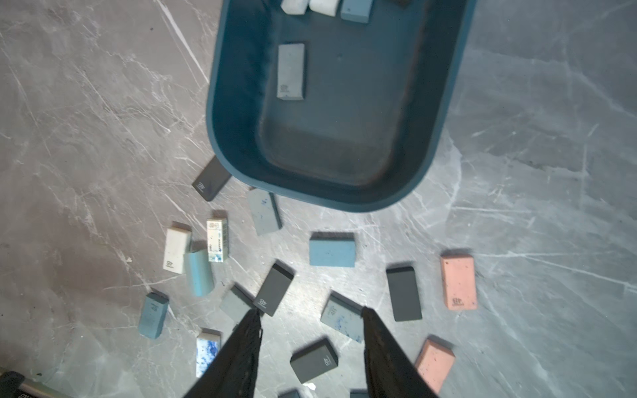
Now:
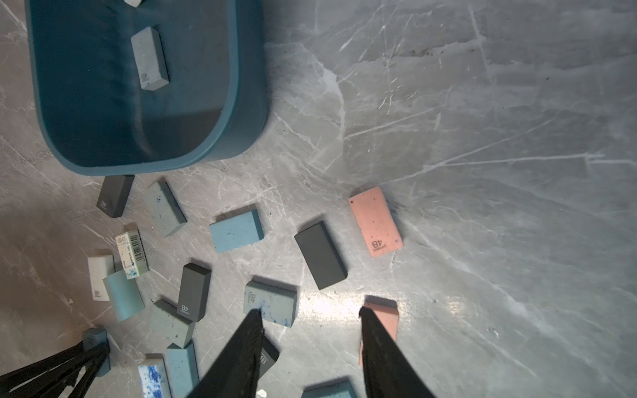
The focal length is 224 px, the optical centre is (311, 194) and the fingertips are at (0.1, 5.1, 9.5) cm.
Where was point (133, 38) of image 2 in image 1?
[282, 47]
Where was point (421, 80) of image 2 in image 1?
[529, 186]
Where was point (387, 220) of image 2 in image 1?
[471, 285]
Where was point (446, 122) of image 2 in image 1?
[537, 226]
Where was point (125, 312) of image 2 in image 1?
[199, 290]
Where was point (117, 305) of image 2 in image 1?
[193, 282]
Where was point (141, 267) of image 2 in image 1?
[224, 253]
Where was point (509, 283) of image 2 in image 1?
[542, 354]
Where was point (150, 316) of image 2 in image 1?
[221, 298]
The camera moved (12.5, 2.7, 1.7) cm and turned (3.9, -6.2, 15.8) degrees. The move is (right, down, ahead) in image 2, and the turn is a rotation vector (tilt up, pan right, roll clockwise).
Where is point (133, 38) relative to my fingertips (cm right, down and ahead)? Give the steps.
Same point in image 1: (282, 47)
Lens distortion: small
Without the rotation = (282, 47) rotated by (-3.9, 6.2, -15.8) degrees = (272, 79)
Parallax in x = 272 − 133 = 139 px
Pixels from centre = 272 − 311 = -39 px
Depth = (focal length × move right − pixels from centre × move ahead) ÷ parallax = (224 × 12.5 − (-39) × 1.7) ÷ 139 = (2800 − (-66.3)) ÷ 139 = 2866.3 ÷ 139 = 20.6 cm
Right of the camera ≈ -16.4 cm
Down from the camera ≈ -13.4 cm
Offset = (right, down, depth) − fingertips = (-16.4, -13.4, 20.6) − (0.1, 5.1, 9.5) = (-16.5, -18.5, 11.1) cm
Between the fingers? no
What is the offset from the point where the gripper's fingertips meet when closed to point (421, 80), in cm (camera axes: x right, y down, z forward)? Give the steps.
Same point in image 1: (529, 186)
Lens distortion: small
Without the rotation = (529, 186) rotated by (-3.9, 6.2, -15.8) degrees = (569, 132)
Parallax in x = 569 − 421 = 148 px
Pixels from centre = 569 − 311 = 258 px
Depth = (focal length × move right − pixels from centre × move ahead) ÷ parallax = (224 × 12.5 − 258 × 1.7) ÷ 148 = (2800 − 438.6) ÷ 148 = 2361.4 ÷ 148 = 16.0 cm
Right of the camera ≈ 7.9 cm
Down from the camera ≈ -7.6 cm
Offset = (right, down, depth) − fingertips = (7.9, -7.6, 16.0) − (0.1, 5.1, 9.5) = (7.8, -12.7, 6.5) cm
Between the fingers? no
